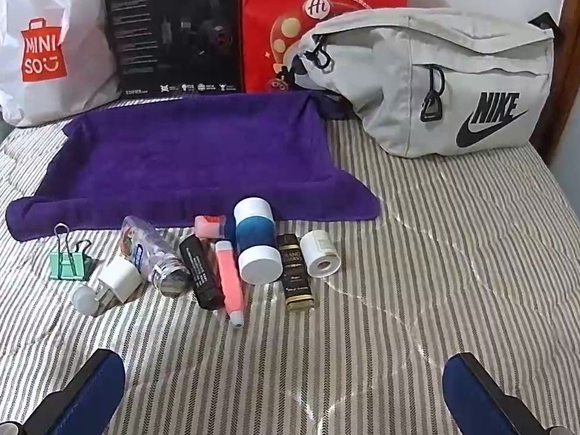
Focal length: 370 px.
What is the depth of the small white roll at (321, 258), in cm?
32.3
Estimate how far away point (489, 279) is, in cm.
32.1
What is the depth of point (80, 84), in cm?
49.1
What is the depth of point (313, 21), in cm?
43.6
